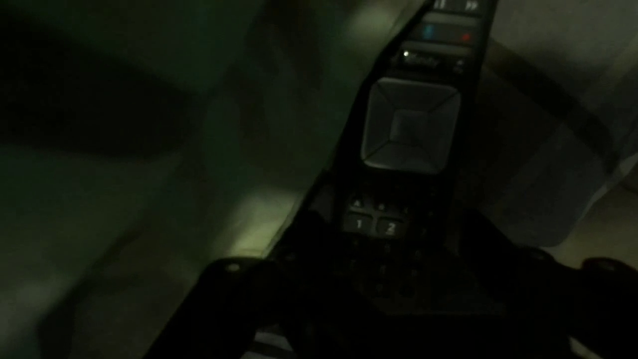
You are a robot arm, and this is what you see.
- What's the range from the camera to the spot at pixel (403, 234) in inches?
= 5.8
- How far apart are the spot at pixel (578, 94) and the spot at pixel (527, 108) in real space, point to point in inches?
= 0.8
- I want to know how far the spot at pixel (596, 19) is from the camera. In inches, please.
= 5.0
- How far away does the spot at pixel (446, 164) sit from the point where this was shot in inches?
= 5.4
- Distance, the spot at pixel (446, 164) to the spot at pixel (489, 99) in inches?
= 1.1
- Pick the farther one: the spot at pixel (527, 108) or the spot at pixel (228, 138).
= spot at pixel (527, 108)
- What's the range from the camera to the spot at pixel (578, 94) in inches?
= 5.5
